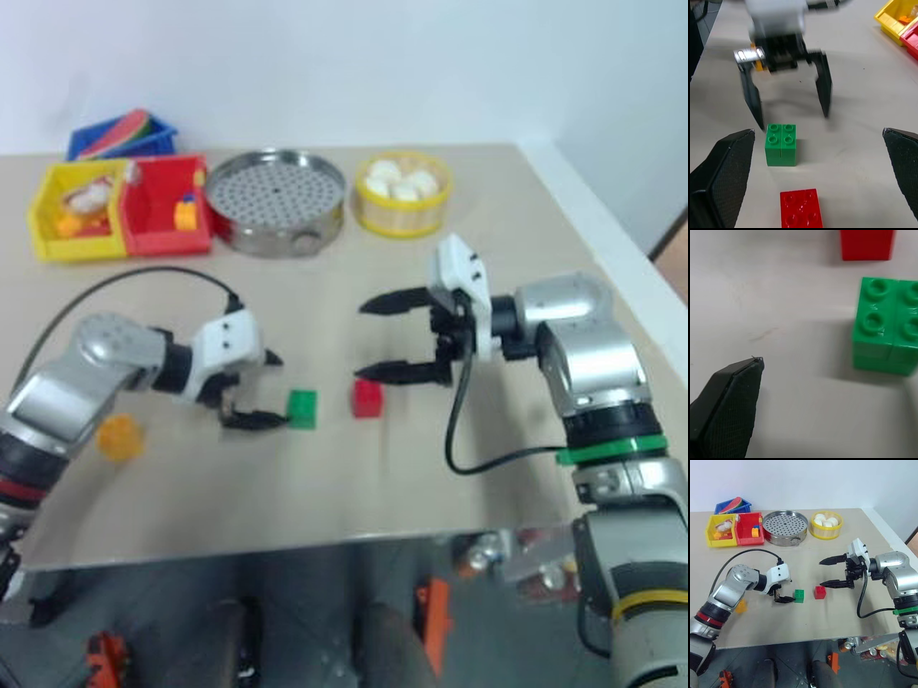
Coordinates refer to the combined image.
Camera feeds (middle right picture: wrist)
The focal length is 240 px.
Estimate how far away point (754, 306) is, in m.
0.153
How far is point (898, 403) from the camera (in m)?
0.118
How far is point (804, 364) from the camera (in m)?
0.133
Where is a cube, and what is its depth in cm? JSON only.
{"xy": [894, 323], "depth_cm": 10.2}
